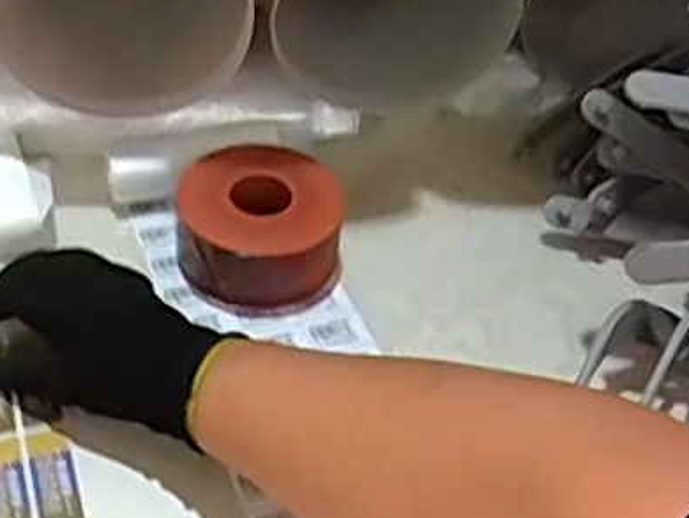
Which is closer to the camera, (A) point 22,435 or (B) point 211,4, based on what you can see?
(A) point 22,435

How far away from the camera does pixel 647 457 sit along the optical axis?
1.110 ft

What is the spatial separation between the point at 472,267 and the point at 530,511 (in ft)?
1.00

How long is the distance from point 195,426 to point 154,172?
210mm

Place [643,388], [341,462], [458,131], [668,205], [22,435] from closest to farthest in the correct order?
[341,462] < [22,435] < [643,388] < [668,205] < [458,131]

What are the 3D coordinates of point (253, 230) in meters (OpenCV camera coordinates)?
(-0.052, -0.016, 0.574)

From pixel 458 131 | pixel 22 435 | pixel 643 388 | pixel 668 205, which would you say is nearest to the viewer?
pixel 22 435

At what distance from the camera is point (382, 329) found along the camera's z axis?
0.59m

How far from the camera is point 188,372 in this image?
0.48 m

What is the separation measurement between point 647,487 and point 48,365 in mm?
313

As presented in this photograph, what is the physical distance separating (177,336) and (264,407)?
8.5 cm

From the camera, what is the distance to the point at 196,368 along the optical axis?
0.47m

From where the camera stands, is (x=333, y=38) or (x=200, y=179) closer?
(x=200, y=179)

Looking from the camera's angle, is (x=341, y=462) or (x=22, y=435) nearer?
(x=341, y=462)

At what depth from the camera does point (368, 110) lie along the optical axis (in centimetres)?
74.3

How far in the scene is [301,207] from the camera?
59.3 centimetres

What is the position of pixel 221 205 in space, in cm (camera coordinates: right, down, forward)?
(-7.2, -3.1, 58.5)

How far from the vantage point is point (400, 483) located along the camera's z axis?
1.290ft

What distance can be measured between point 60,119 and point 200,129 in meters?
0.09

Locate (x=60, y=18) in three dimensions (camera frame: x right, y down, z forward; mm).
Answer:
(-225, -191, 783)

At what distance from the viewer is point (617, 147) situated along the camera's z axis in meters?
0.64

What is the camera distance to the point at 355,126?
699mm

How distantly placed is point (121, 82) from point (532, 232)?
1.161ft
